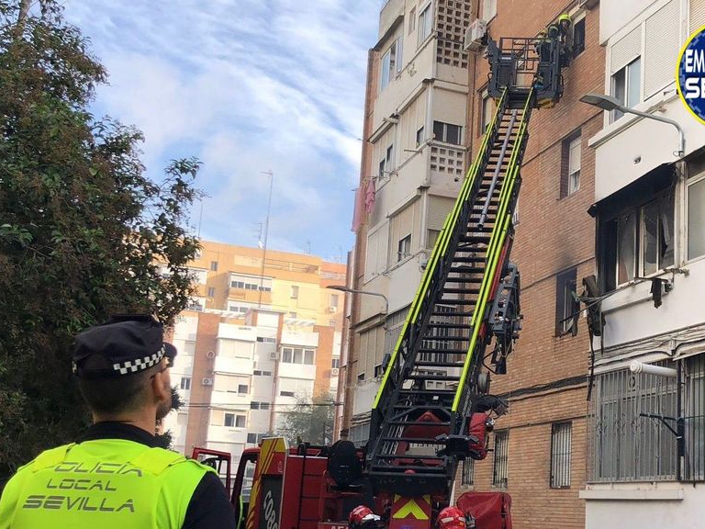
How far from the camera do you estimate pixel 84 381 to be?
270cm

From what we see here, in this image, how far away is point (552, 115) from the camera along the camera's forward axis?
1932 centimetres

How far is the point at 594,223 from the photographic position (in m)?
16.6

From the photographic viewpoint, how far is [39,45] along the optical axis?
13650 millimetres

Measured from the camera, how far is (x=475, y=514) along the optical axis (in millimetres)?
11115

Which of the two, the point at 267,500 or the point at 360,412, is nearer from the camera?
the point at 267,500

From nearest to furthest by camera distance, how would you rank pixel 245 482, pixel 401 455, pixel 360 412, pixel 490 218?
pixel 401 455
pixel 245 482
pixel 490 218
pixel 360 412

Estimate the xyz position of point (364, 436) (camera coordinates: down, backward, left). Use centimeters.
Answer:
(427, -2600, -31)

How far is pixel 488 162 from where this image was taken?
18.8 meters

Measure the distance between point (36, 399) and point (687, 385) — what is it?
817cm

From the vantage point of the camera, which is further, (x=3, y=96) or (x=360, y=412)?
(x=360, y=412)

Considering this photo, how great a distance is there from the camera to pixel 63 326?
1233 centimetres

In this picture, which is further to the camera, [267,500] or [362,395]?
[362,395]

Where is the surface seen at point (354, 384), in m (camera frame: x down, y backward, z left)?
(3.20, -27.95, -0.06)

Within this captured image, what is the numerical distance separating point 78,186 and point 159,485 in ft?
33.8

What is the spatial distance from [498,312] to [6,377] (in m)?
6.28

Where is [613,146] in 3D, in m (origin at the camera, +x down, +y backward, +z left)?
(-1.77, -15.65, -3.91)

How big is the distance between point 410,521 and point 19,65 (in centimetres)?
735

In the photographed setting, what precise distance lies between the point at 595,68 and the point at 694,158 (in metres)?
4.66

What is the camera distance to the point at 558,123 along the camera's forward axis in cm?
1896

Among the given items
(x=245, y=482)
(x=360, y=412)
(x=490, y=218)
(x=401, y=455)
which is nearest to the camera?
(x=401, y=455)

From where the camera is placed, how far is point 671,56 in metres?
14.3

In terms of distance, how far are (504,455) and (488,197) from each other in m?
5.30
